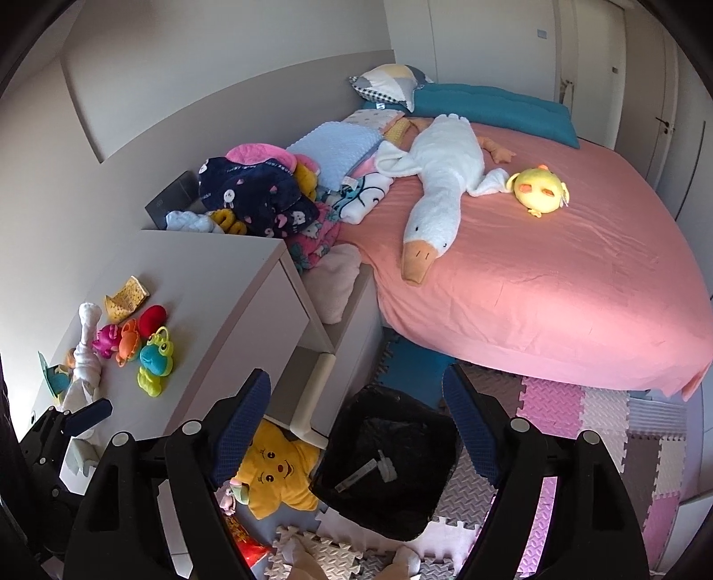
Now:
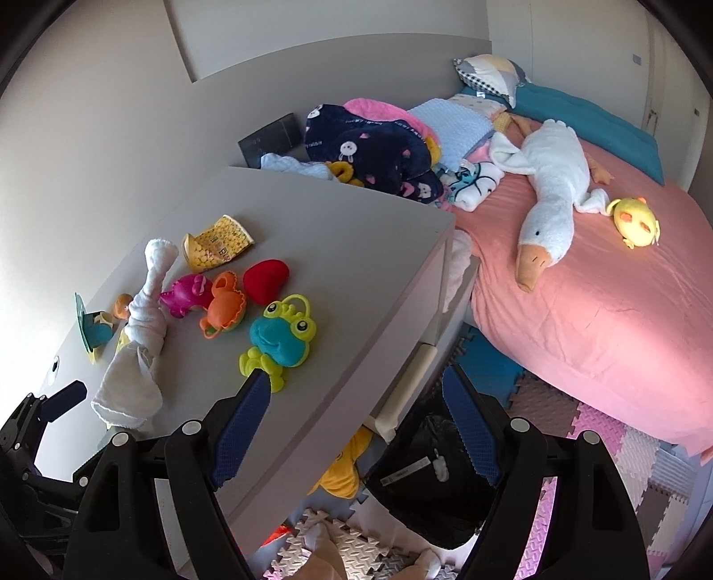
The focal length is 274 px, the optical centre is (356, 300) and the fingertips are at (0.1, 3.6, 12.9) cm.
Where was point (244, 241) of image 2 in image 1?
[141, 294]
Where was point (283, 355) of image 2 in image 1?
[156, 368]
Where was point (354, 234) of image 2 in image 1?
[207, 275]
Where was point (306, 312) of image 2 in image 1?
[166, 337]
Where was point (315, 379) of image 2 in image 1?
[178, 382]
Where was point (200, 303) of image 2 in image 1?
[115, 344]
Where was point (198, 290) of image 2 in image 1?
[113, 335]
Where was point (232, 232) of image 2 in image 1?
[135, 289]
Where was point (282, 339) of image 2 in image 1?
[153, 357]
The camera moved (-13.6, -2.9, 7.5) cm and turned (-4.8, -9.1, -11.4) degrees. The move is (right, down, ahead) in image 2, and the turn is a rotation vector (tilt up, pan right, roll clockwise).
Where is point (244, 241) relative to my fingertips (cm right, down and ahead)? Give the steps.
In image 1: (141, 294)
Lens distortion: too large to triangulate
Depth ≈ 29.2 cm
Right of the camera ≈ -12.9 cm
Down from the camera ≈ -6.8 cm
Offset = (right, down, depth) − fingertips = (-12.9, -6.8, 29.2) − (0.1, 3.6, 12.9) = (-13.0, -10.4, 16.3) cm
Would the fingertips close on that exact spot? no
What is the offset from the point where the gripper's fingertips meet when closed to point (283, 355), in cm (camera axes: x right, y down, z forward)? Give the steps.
In image 1: (156, 368)
Lens distortion: too large to triangulate
Depth ≈ 19.3 cm
Right of the camera ≈ -5.3 cm
Down from the camera ≈ 4.0 cm
Offset = (right, down, depth) − fingertips = (-5.3, 4.0, 19.3) − (0.1, 3.6, 12.9) = (-5.4, 0.4, 6.4) cm
Would the fingertips close on that exact spot? no
